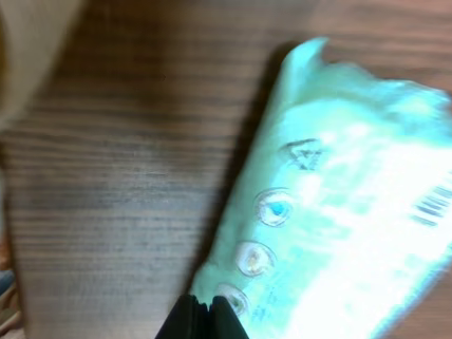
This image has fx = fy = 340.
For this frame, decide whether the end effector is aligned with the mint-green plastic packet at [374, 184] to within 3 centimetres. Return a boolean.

false

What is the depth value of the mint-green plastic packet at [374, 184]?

about 10.1 centimetres

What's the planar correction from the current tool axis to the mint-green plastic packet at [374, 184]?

right: 5.1 centimetres; up: 3.0 centimetres

